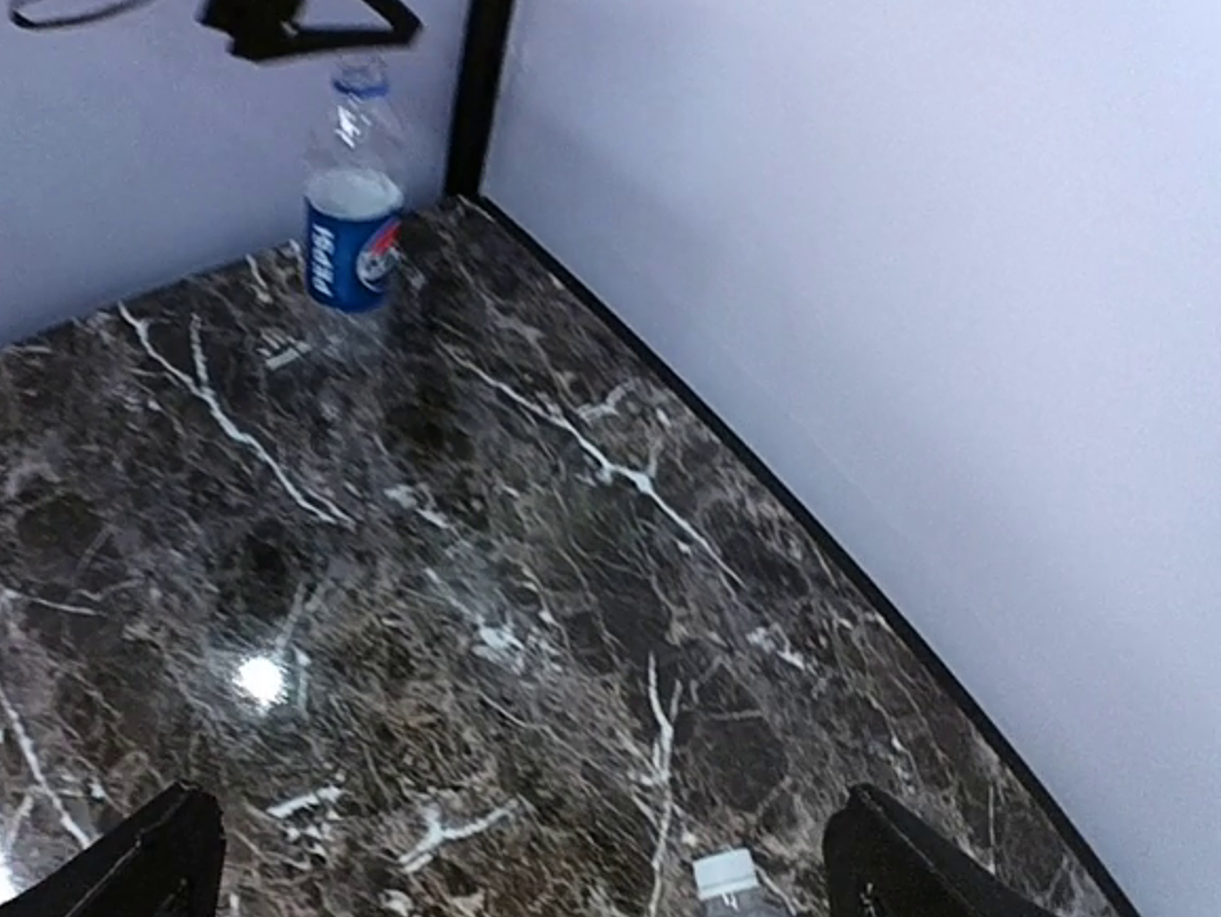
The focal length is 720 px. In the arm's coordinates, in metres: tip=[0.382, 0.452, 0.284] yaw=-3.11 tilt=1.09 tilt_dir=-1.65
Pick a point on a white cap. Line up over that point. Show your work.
White cap: pixel (725, 873)
Going straight down, the gripper lands at: (413, 896)
Error right in the image ~ 0.149 m
Error up in the image ~ 0.008 m
Image right, in the arm's axes = (cos(yaw), sin(yaw)) = (cos(-3.11), sin(-3.11)) = (-1.000, -0.032)
Image up, in the arm's axes = (-sin(yaw), cos(yaw)) = (0.032, -1.000)
Move = error right * image right + error up * image up = 0.149 * (-1.000, -0.032) + 0.008 * (0.032, -1.000) = (-0.149, -0.013) m
Target = tip + move = (0.382, 0.452) + (-0.149, -0.013) = (0.233, 0.439) m
Length of the move = sqrt((-0.149)**2 + (-0.013)**2) = 0.150 m
Lined up to begin with (within 0.02 m)? 0.150 >= 0.02, so no
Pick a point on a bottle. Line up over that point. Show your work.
Bottle: pixel (355, 176)
Going straight down, the gripper lands at: (413, 896)
Error right in the image ~ -0.076 m
Error up in the image ~ 0.362 m
Image right, in the arm's axes = (cos(yaw), sin(yaw)) = (cos(-3.11), sin(-3.11)) = (-1.000, -0.032)
Image up, in the arm's axes = (-sin(yaw), cos(yaw)) = (0.032, -1.000)
Move = error right * image right + error up * image up = -0.076 * (-1.000, -0.032) + 0.362 * (0.032, -1.000) = (0.088, -0.360) m
Target = tip + move = (0.382, 0.452) + (0.088, -0.360) = (0.470, 0.092) m
Length of the move = sqrt(0.088**2 + (-0.360)**2) = 0.371 m
Lined up to begin with (within 0.02 m)? 0.371 >= 0.02, so no
